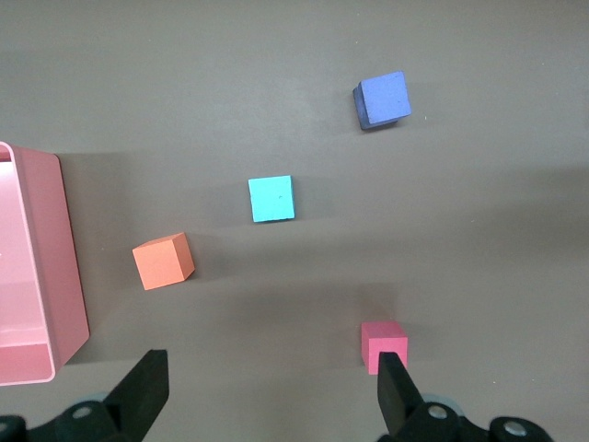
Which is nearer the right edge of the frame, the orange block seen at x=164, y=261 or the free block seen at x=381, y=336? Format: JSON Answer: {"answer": "the free block"}
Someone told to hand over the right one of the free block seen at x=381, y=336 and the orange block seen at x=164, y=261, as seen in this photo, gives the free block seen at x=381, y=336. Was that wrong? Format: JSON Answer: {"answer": "no"}
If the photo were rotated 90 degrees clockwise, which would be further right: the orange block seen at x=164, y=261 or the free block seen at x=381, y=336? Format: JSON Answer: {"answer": "the orange block"}
